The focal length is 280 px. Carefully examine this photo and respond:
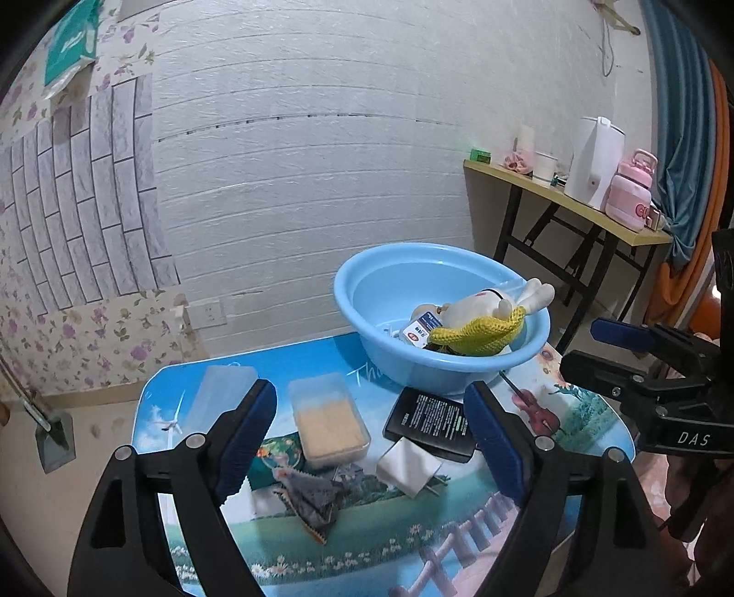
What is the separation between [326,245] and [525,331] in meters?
0.61

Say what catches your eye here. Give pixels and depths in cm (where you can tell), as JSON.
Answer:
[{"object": "small crumpled dark wrapper", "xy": [314, 501], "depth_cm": 17.5}, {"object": "white plug adapter", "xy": [408, 466], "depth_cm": 20.6}, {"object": "small white packet", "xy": [420, 331], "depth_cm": 31.8}, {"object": "light blue basin", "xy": [349, 285]}, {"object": "low table", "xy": [321, 565]}]

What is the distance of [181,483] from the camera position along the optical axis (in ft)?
0.16

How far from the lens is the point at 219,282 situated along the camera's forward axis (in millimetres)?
714

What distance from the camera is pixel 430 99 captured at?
0.62m

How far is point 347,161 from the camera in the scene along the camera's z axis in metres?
0.66

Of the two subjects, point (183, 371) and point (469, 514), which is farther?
point (183, 371)

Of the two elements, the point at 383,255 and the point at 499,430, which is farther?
the point at 383,255

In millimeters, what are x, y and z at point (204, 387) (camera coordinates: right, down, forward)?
(-174, 85, 253)

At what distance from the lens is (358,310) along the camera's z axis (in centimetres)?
34.0

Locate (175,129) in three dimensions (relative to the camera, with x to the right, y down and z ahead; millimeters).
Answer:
(-446, -410, 439)

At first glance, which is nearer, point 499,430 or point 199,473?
point 199,473

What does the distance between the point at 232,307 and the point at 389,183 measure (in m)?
0.59

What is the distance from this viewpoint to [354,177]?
0.70 metres

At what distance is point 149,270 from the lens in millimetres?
598

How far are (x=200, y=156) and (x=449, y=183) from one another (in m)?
0.72

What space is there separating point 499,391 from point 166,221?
782 mm

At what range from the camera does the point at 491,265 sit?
380mm
